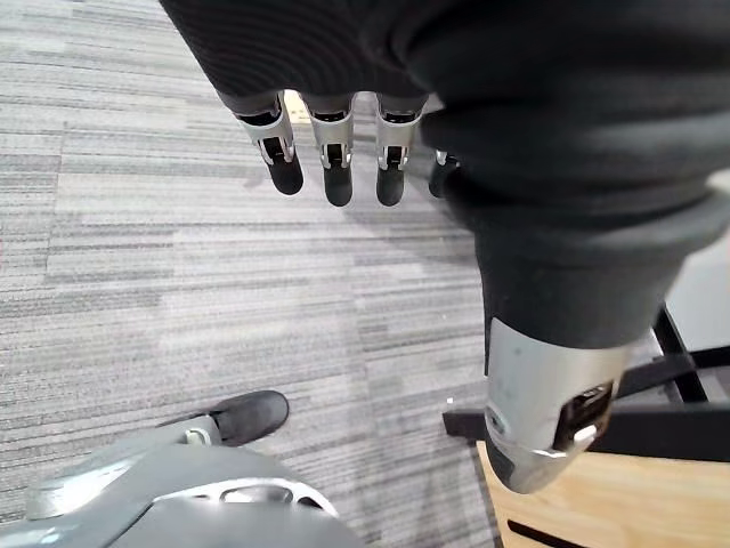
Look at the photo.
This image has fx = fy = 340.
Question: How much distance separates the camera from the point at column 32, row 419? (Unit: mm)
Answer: 468

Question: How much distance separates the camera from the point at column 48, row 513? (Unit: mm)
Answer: 203

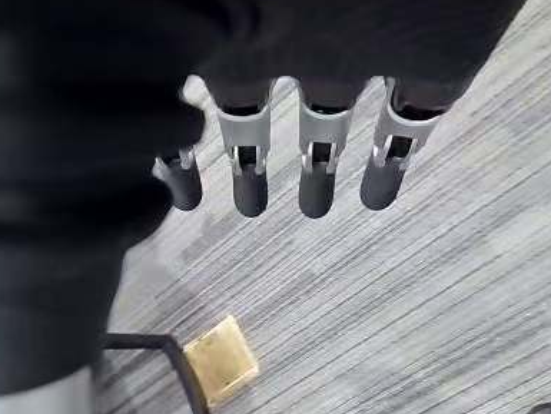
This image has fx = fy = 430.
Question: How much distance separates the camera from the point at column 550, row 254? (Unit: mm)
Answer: 547

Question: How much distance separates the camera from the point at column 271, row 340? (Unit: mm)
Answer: 647

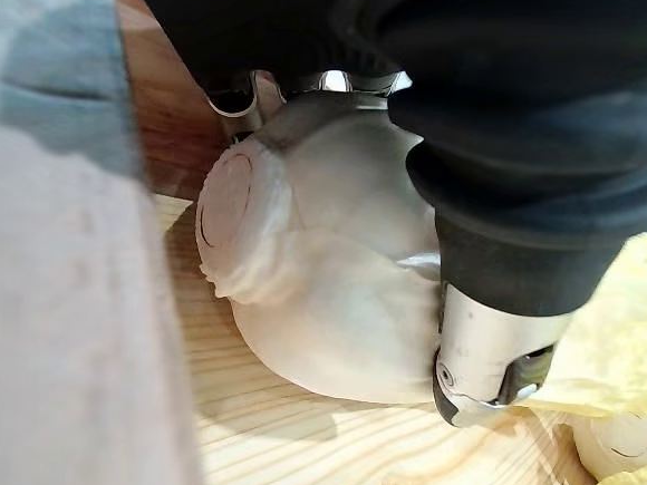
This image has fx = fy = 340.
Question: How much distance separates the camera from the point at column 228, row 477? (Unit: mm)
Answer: 111

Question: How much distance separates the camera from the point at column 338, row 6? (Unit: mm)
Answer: 63

